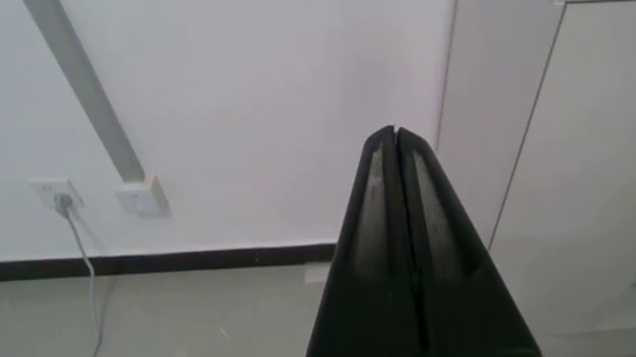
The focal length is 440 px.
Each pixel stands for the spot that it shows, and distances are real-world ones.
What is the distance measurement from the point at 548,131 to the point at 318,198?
0.62 m

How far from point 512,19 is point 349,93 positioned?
1.257ft

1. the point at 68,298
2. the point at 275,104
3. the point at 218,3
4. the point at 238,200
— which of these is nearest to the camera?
the point at 218,3

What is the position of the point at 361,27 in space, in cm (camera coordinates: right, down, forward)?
(7.3, -25.0, 72.4)

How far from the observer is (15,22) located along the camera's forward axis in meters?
0.74

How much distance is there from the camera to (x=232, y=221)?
1.08m

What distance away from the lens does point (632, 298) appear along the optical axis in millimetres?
889

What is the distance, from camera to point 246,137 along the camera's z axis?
0.90 m

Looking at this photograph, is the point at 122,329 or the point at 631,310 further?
the point at 122,329

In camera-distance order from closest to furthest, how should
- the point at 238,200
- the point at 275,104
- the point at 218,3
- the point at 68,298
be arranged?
the point at 218,3, the point at 275,104, the point at 238,200, the point at 68,298

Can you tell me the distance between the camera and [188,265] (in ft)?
3.92

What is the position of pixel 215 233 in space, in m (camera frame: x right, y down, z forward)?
(-0.246, 0.132, 1.116)

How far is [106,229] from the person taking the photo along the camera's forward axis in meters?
1.11

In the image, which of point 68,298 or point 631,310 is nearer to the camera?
point 631,310

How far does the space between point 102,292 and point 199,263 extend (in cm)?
25.7

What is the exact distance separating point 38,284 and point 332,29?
1.04 meters

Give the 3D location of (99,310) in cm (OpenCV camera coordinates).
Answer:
(-54.1, 32.7, 116.8)

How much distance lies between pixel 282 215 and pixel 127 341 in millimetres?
473

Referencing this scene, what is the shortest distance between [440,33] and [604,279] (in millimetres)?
499

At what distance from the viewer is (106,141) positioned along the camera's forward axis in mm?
876

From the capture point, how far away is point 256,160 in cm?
94.2

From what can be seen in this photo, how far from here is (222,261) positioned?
1.18 meters

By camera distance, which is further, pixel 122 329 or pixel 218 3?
pixel 122 329
